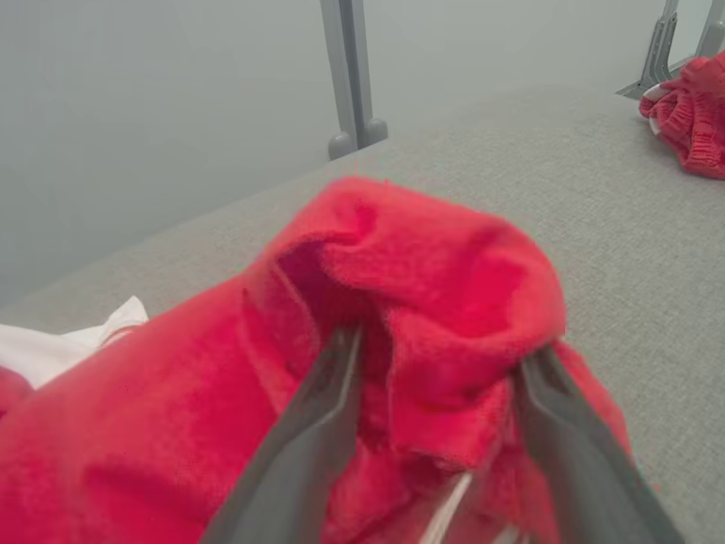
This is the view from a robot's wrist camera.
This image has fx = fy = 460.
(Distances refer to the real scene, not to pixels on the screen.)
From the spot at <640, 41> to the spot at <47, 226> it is 127 centimeters.
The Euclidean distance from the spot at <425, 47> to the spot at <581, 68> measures 48 centimeters.
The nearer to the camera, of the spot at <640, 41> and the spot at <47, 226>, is the spot at <47, 226>.
